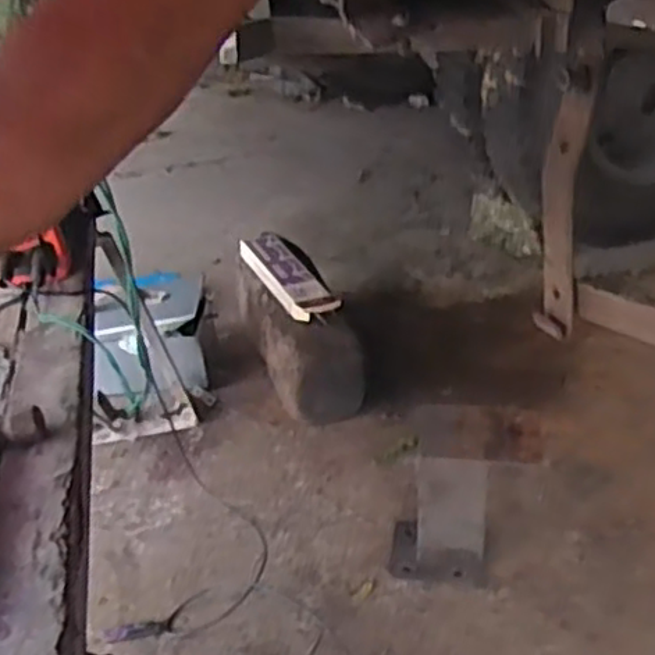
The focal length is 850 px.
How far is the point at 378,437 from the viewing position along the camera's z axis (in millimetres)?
1575

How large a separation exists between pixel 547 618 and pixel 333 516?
0.384 meters

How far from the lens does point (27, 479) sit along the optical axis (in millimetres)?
840

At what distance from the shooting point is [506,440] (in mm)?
1172

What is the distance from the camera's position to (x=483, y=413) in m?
1.249

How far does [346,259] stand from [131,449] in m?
0.810

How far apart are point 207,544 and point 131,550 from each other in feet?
0.409

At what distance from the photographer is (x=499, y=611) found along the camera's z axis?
1.215 meters

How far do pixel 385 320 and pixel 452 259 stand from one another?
1.160 ft

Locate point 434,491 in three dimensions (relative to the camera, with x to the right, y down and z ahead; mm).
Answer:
(160, 244, 1239)

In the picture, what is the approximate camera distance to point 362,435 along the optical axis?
62.29 inches

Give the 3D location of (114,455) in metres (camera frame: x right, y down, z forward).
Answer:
(-0.389, 0.239, 1.580)

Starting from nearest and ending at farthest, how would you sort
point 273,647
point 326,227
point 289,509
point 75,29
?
point 75,29 < point 273,647 < point 289,509 < point 326,227

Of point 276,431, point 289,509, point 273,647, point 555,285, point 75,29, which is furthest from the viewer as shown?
point 276,431

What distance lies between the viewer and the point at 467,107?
6.933ft

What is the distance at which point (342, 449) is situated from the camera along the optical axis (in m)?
1.558

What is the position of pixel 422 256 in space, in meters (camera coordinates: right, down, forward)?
(0.249, -0.179, 2.227)

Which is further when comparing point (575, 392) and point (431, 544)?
point (575, 392)

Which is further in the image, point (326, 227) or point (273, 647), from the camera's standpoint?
point (326, 227)

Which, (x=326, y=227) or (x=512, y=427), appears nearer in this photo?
(x=512, y=427)

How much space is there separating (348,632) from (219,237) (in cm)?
137.8

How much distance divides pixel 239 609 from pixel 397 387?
0.709 meters

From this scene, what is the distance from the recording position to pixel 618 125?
7.303ft
